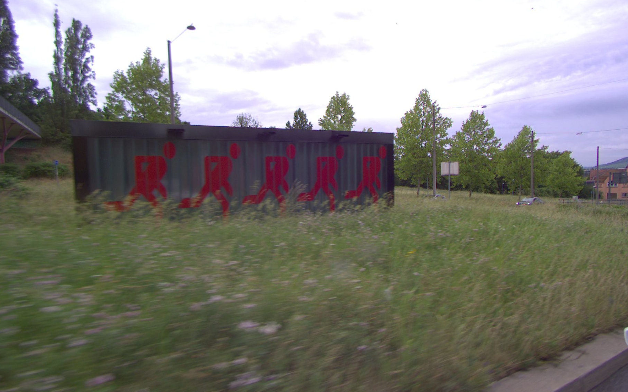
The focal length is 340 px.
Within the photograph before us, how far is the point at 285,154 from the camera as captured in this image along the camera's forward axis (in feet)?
33.7

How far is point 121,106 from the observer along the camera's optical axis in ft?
88.8

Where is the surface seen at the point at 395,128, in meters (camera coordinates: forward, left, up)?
(48.07, -11.57, 9.23)

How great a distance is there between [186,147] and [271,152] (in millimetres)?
2399

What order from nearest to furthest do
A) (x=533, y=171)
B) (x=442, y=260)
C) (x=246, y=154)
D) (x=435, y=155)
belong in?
(x=442, y=260) → (x=246, y=154) → (x=435, y=155) → (x=533, y=171)

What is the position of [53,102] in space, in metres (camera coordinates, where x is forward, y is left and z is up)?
(45.69, 35.26, 12.17)

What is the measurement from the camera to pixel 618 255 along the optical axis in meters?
5.25

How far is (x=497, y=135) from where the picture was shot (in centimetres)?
4997

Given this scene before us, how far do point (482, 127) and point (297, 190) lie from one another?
1985 inches

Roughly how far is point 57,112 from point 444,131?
50.9 meters

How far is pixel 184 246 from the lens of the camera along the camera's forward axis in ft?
14.2

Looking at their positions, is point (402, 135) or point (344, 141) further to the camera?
point (402, 135)

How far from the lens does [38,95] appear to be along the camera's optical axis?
55.2 metres

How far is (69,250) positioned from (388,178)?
973 cm

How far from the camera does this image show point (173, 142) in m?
8.93

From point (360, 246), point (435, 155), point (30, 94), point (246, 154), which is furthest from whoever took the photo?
point (30, 94)

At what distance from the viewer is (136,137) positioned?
8.54 m

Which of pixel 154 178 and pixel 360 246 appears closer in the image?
pixel 360 246

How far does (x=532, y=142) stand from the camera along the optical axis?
58140 millimetres

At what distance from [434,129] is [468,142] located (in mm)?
7115

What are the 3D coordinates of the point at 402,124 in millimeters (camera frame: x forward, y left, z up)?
(43892, -11380, 8881)

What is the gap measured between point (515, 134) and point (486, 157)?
510 inches
